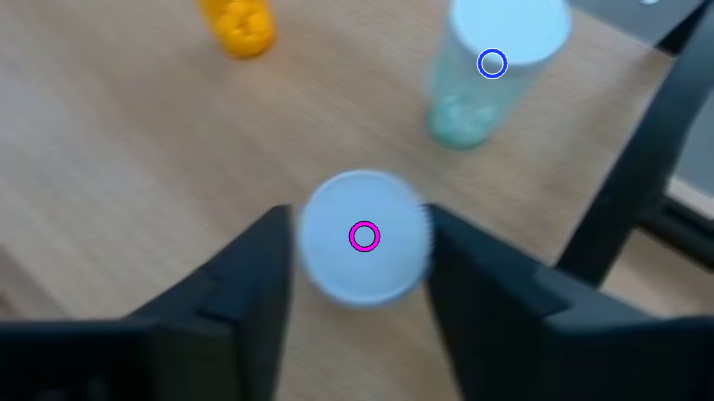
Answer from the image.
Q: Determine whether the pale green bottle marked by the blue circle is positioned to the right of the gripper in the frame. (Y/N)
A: Y
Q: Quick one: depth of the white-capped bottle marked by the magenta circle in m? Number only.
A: 0.088
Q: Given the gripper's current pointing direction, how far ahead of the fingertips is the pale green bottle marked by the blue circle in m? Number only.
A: 0.008
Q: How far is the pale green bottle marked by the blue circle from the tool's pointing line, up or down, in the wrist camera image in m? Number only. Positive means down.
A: -0.036
